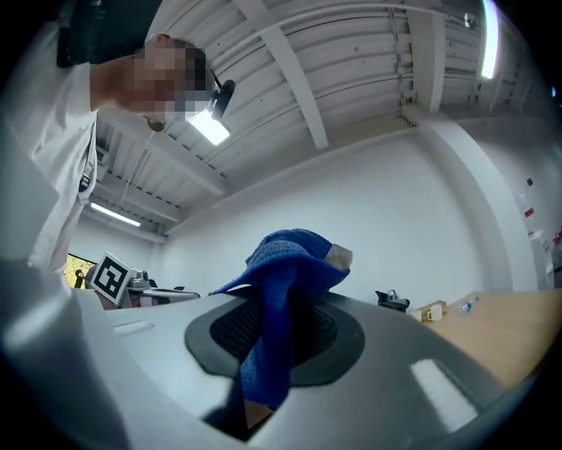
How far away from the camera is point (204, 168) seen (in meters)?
1.531

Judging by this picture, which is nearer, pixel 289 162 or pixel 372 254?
pixel 372 254

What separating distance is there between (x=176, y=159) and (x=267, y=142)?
107.4 cm

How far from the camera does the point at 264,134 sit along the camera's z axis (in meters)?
1.319

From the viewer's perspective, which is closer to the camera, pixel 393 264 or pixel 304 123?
pixel 393 264

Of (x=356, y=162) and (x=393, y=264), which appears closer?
(x=393, y=264)

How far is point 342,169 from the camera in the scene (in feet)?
3.967

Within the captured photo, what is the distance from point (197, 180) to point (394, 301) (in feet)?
7.394

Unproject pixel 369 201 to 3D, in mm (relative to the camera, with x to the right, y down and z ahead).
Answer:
(746, -185, 1006)

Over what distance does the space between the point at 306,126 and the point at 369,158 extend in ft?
2.456

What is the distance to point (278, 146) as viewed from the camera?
1.484 metres

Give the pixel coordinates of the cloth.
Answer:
(283, 289)

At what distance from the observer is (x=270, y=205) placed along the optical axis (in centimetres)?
148.3

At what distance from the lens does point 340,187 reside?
1168 millimetres

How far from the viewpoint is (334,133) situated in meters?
1.275

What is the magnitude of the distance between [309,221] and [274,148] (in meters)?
1.010

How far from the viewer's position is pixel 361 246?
3.080ft

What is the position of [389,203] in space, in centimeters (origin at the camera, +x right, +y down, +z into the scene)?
(88.9, -16.4, 91.4)
